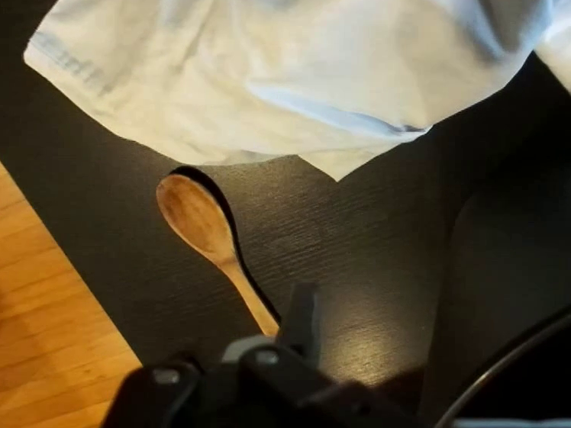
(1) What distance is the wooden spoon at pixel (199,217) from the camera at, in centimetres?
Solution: 47.8
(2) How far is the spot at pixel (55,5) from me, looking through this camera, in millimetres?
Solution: 405
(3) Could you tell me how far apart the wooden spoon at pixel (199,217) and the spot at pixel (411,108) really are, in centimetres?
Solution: 20.6
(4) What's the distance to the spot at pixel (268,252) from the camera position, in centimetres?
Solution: 49.2
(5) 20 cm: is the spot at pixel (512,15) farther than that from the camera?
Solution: yes
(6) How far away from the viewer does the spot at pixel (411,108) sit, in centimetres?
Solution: 35.8
